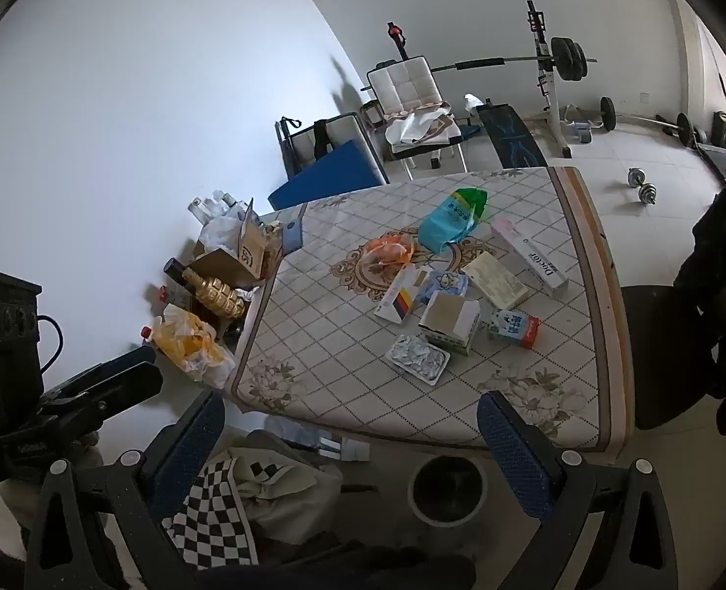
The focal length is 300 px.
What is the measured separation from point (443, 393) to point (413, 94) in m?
1.835

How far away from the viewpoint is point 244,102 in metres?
1.070

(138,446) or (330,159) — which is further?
(330,159)

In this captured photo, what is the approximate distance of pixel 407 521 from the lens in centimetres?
92.5

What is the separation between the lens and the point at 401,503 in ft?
3.205

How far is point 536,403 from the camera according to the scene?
15.79 inches

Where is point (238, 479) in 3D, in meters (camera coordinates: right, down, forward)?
(-0.358, 0.534, 0.703)

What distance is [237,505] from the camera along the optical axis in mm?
635

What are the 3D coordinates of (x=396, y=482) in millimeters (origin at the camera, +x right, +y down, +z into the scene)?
(140, 743, 1036)

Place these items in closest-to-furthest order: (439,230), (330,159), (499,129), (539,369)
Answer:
(539,369)
(439,230)
(330,159)
(499,129)

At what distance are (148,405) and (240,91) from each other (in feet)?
4.274

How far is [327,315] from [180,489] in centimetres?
61.5

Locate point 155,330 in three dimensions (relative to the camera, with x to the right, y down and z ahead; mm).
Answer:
(-450, 75, 544)

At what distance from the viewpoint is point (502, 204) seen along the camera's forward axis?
649 mm

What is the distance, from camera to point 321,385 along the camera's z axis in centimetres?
58.9

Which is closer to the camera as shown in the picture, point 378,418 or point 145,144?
point 378,418

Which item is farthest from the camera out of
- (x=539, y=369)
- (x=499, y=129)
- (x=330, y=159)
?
(x=499, y=129)

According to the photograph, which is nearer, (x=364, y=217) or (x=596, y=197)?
(x=364, y=217)

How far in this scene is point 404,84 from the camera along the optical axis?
1560 mm

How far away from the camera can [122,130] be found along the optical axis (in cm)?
61.7

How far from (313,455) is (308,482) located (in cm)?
37.6

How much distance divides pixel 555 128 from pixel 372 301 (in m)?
2.224

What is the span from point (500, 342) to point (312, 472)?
623 millimetres
